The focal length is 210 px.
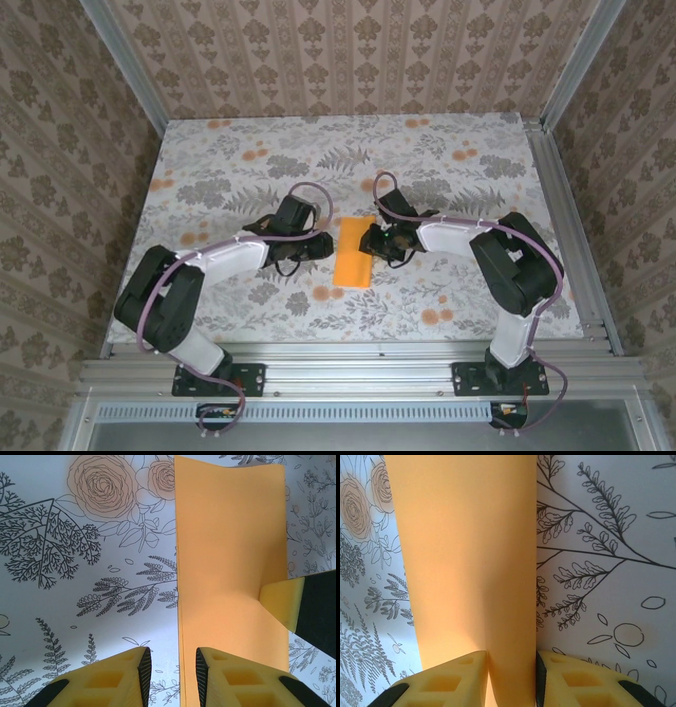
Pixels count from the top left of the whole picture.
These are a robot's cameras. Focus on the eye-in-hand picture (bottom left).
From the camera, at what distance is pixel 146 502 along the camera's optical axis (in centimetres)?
13.1

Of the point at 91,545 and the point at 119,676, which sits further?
the point at 91,545

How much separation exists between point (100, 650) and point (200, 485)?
13.0cm

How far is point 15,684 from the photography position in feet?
0.34

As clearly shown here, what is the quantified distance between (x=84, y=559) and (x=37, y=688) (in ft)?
0.24

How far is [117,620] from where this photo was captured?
12.4 centimetres

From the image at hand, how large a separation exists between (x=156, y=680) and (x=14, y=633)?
3.41 inches

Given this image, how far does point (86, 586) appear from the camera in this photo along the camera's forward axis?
0.382 ft

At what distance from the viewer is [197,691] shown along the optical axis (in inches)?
5.87

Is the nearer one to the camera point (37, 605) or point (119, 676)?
point (119, 676)

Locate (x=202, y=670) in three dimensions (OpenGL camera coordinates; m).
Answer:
(0.013, -0.035, -0.080)

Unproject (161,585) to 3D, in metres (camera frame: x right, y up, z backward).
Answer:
(-0.006, -0.002, -0.136)

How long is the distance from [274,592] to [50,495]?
15.5 cm

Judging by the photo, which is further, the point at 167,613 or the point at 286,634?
the point at 286,634

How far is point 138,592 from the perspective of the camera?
0.424 feet

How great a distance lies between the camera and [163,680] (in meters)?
0.14

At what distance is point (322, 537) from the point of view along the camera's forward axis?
0.21 meters

